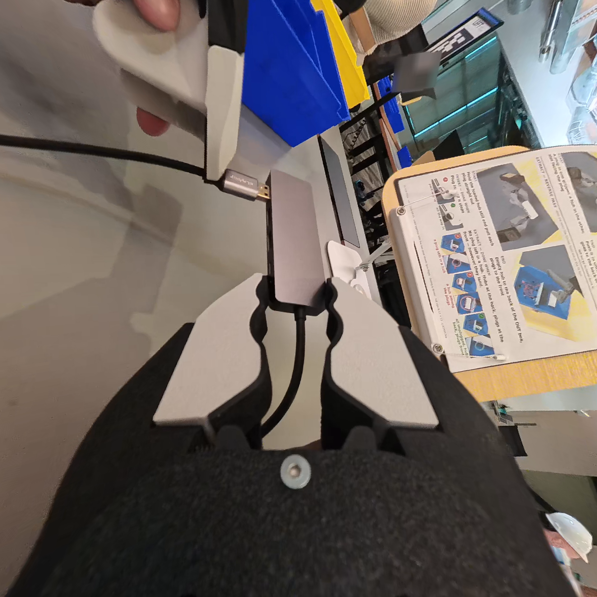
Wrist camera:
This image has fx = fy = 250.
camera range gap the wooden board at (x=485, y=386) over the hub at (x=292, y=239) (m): 0.174
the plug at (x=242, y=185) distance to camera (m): 0.150
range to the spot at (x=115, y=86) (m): 0.196
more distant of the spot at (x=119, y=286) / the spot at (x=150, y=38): spot at (x=119, y=286)
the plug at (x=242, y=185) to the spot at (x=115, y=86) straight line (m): 0.155
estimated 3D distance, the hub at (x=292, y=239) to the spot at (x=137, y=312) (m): 0.115
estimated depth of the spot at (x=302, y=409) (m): 0.280
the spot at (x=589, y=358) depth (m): 0.315
